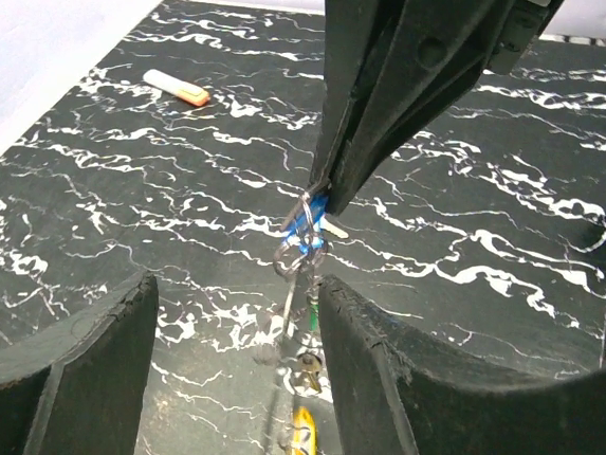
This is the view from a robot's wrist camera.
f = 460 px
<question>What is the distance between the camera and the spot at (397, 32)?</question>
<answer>12.9 centimetres</answer>
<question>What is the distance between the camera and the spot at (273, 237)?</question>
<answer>46.5 centimetres</answer>
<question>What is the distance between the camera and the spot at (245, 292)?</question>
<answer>42.9 centimetres</answer>
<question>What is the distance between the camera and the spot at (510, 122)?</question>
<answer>53.8 centimetres</answer>
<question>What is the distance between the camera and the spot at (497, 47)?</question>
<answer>16.4 centimetres</answer>
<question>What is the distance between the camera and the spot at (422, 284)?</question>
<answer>42.4 centimetres</answer>
